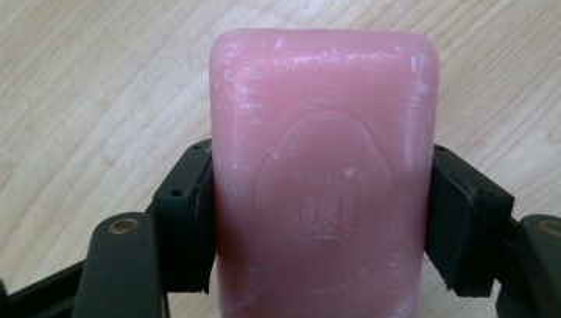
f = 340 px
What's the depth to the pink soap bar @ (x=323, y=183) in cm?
Approximately 7.3 centimeters
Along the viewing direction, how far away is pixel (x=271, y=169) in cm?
Approximately 7.2 centimeters
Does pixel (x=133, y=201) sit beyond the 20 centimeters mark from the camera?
No
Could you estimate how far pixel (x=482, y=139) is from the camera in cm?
Approximately 13.2 centimeters
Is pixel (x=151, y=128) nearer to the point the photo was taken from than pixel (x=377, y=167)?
No
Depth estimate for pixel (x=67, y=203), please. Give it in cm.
Approximately 14.1 centimeters
